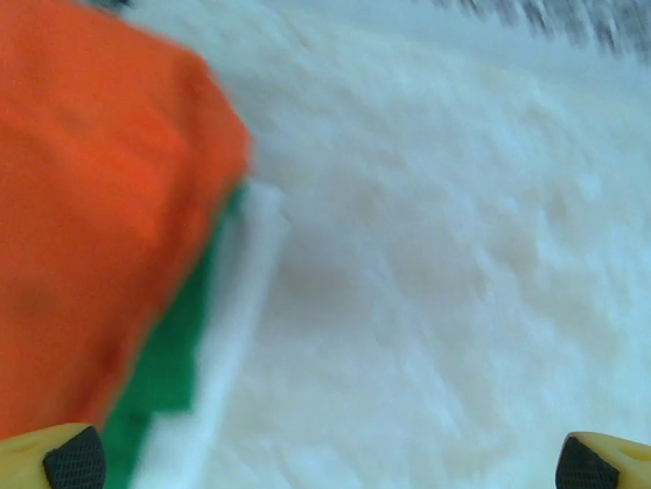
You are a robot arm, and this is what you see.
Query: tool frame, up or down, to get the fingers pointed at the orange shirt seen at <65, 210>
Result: It's up in the gripper's frame.
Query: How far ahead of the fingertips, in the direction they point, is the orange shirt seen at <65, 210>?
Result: 0.091m ahead.
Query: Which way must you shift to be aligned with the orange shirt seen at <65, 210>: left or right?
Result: Easy: left.
